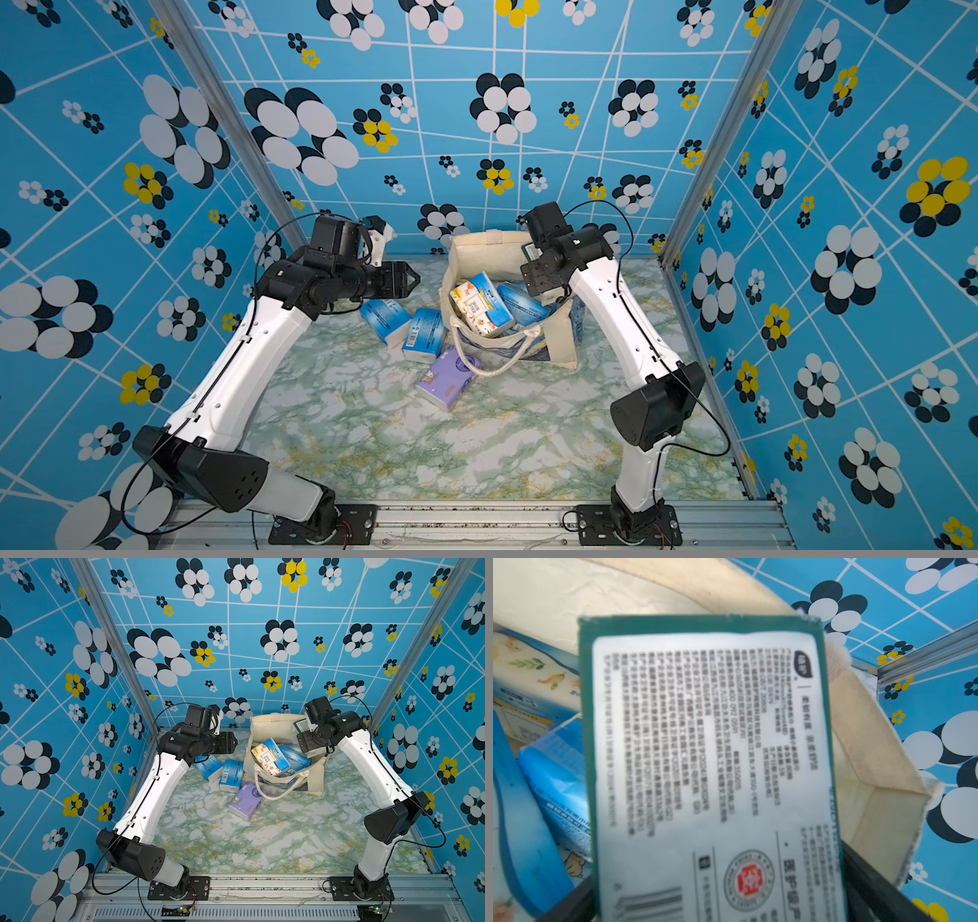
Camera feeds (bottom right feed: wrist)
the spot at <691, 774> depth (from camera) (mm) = 62
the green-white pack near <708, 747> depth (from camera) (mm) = 63
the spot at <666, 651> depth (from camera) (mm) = 61
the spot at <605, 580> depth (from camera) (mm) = 103
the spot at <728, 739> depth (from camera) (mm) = 64
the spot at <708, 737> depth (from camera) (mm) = 63
